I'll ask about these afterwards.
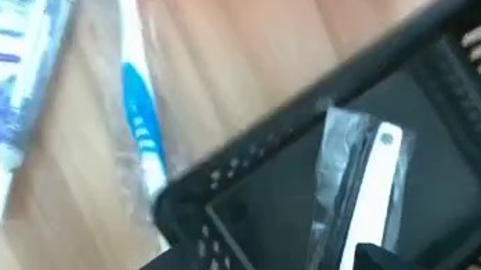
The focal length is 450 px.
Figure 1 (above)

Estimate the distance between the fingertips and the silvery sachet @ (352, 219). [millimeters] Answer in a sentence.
Right now, the silvery sachet @ (352, 219) is 71 mm from the gripper tips.
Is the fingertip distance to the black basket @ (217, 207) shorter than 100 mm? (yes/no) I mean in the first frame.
yes
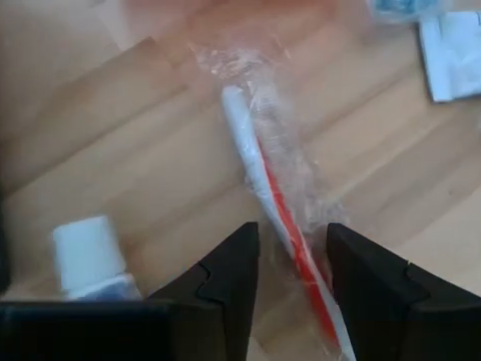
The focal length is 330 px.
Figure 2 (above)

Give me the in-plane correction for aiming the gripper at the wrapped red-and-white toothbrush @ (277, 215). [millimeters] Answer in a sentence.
Relative to where the gripper currently aims, the wrapped red-and-white toothbrush @ (277, 215) lies 6 mm to the left and 9 mm up.
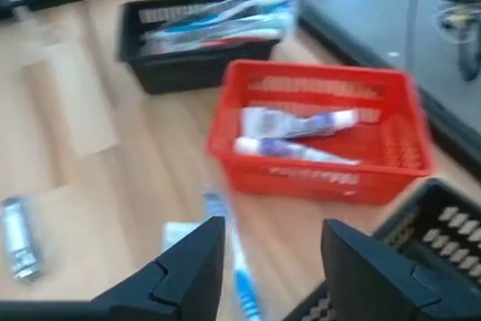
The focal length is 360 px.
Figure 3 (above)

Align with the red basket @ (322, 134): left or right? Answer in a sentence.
In the photo, the red basket @ (322, 134) is found to the right of the gripper.
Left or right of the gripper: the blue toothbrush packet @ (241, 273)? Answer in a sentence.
To bring the tool in line with the blue toothbrush packet @ (241, 273), nudge it left.
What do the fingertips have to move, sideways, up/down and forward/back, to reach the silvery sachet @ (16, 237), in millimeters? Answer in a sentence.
From the current fingertip position, the silvery sachet @ (16, 237) is reached by moving 180 mm to the left, 83 mm down and 131 mm forward.
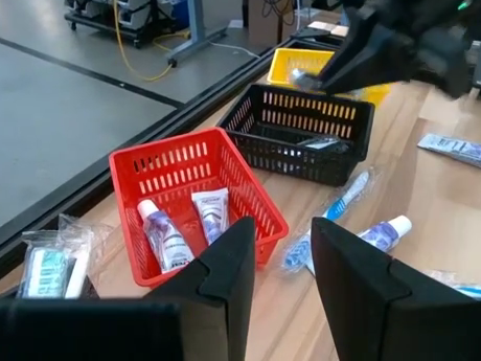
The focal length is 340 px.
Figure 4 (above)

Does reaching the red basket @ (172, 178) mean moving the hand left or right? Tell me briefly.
The red basket @ (172, 178) is positioned to the gripper's left.
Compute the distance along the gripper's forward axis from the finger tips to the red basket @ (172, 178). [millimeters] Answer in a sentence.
The gripper's remaining advance to be level with the red basket @ (172, 178) is 232 mm.
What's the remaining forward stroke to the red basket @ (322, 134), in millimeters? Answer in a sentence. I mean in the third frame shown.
Ignoring sideways offset, the red basket @ (322, 134) is ahead of the fingertips along the tool axis by 213 mm.
